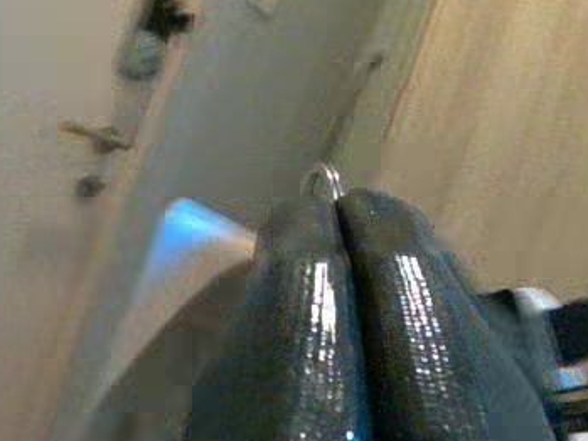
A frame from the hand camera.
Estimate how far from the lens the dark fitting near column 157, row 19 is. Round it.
104 centimeters
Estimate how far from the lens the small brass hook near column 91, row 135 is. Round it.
100 centimeters
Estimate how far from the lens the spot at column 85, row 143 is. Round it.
101 centimeters
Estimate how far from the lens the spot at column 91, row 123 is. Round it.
101 centimeters
